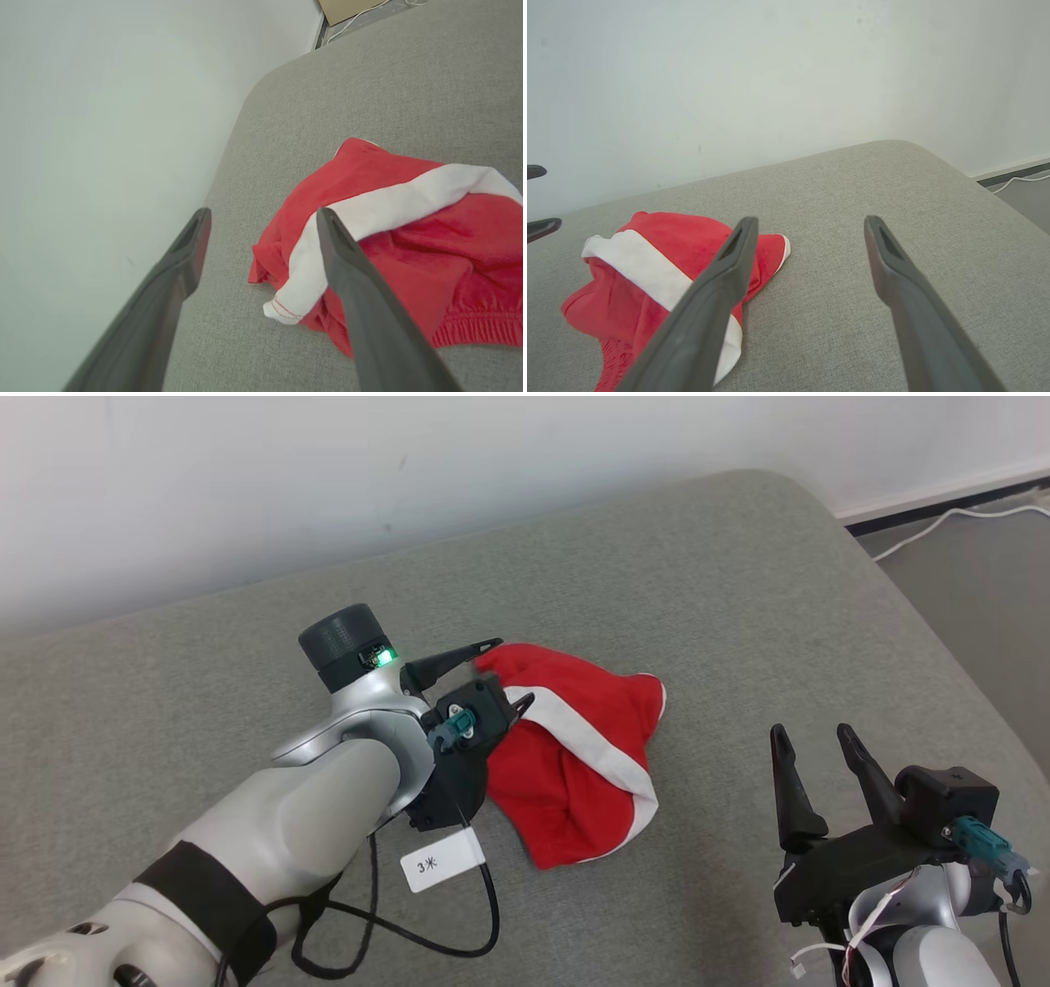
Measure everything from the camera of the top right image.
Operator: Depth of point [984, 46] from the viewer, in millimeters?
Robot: I'd estimate 560 millimeters.
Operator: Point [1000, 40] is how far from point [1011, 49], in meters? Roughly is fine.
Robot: Estimated: 0.05 meters.
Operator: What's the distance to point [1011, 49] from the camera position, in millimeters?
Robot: The camera is 573 millimeters from point [1011, 49].
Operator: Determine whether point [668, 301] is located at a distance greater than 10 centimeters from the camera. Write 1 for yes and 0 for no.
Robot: 1
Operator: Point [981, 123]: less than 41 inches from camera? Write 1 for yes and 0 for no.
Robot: 1
